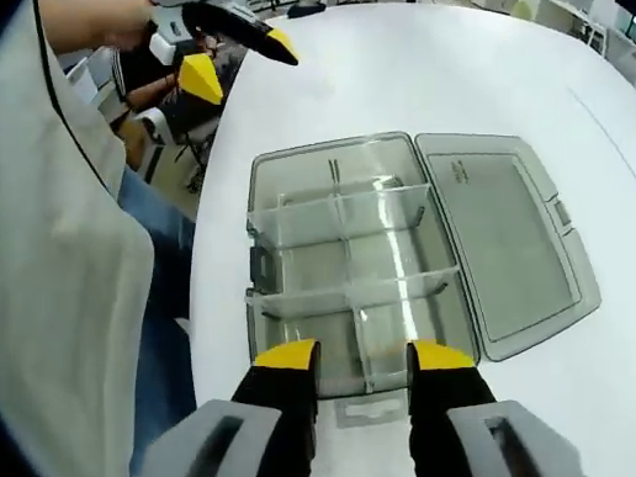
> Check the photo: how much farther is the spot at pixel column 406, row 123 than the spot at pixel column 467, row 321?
0.121 metres.
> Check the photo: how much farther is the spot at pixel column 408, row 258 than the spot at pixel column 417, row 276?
0.057 metres.
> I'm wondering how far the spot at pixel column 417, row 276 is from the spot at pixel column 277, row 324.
0.100 metres.
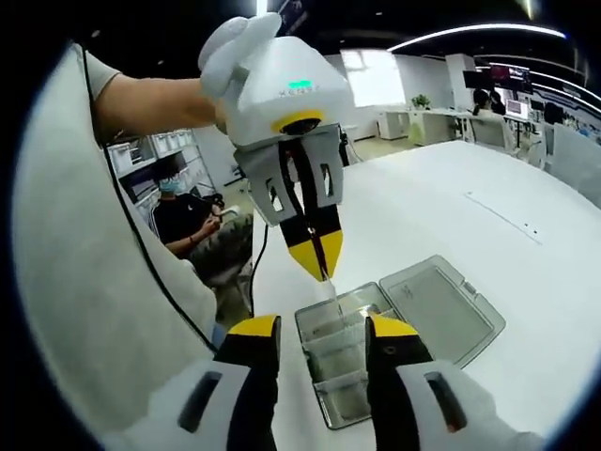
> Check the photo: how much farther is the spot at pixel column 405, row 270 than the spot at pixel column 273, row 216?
0.114 metres.
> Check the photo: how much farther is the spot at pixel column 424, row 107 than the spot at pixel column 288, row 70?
3.198 metres.
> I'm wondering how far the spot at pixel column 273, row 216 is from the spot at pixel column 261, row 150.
0.051 metres.
